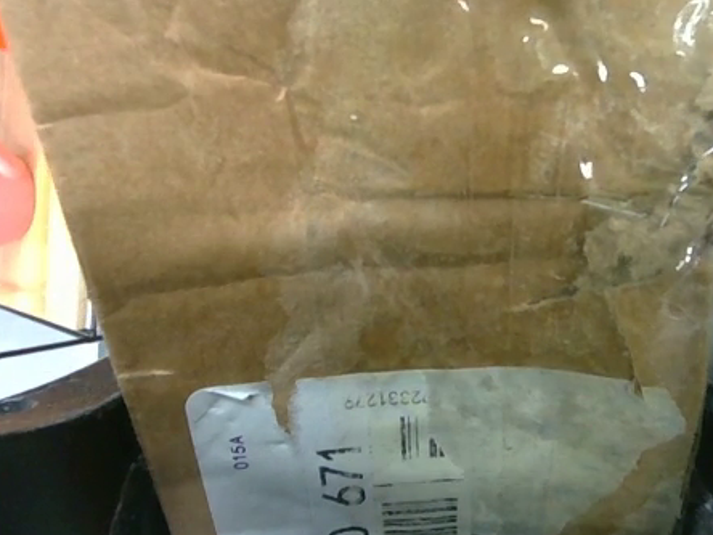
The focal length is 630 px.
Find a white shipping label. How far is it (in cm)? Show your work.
Pixel: (410, 479)
Endpoints: (203, 477), (623, 477)
Span in pixels = 623 - 203 = 420 px
Actual span ≈ 5.4 cm
Depth = focal length × actual span / span in pixels = 630 × 5.4 / 420 = 8.1 cm
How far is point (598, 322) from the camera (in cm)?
7.2
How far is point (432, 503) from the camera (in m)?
0.08
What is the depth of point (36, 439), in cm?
6.1
